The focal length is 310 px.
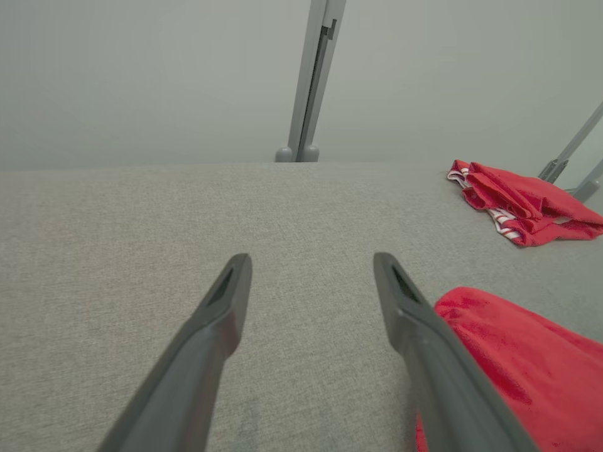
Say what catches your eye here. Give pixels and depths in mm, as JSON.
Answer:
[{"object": "garment", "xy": [545, 365], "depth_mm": 181}]

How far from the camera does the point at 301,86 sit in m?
0.644

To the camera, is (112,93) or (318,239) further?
(112,93)

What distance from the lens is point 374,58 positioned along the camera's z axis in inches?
25.51

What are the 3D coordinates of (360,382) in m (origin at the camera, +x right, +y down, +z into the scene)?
(0.043, 0.113, 0.213)

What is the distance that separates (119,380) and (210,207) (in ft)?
0.598

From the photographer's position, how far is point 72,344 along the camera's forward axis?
203mm

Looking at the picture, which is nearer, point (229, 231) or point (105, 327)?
point (105, 327)

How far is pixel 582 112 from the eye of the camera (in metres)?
0.944

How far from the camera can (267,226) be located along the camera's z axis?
1.040 ft

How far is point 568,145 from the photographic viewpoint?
3.423 ft

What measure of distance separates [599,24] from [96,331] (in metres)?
1.209

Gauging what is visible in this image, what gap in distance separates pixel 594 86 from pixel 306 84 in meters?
0.937

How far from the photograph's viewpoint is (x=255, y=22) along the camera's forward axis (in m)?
0.539

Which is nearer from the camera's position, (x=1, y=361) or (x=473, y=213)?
(x=1, y=361)

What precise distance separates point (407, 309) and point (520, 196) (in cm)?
41.5

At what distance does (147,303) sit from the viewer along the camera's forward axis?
232mm

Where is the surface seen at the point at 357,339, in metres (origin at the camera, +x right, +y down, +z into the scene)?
(0.044, 0.090, 0.235)
